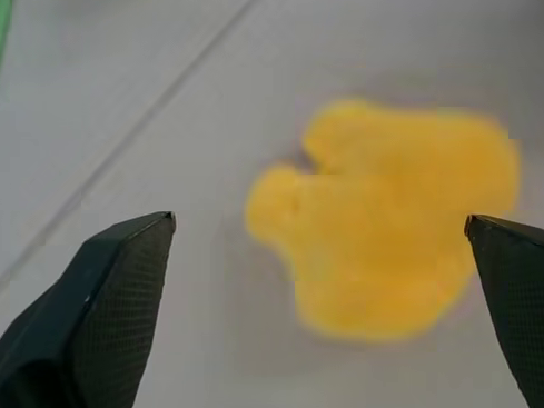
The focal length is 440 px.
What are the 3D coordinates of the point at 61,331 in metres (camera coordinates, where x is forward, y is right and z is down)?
(0.060, -0.028, 0.017)

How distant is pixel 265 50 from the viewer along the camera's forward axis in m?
0.26

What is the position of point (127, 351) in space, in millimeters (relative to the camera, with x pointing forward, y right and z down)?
(75, -24, 25)

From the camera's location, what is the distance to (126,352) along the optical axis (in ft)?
0.25

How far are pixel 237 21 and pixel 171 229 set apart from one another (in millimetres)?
207

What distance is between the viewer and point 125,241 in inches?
3.03

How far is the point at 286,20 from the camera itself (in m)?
0.26

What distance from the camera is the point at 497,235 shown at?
3.56 inches

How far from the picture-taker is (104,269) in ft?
0.23

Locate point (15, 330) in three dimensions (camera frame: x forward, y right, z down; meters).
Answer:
(0.063, -0.036, 0.018)

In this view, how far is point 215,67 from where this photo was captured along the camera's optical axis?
26.4cm

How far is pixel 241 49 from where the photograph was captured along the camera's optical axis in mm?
263

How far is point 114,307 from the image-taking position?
0.07 meters
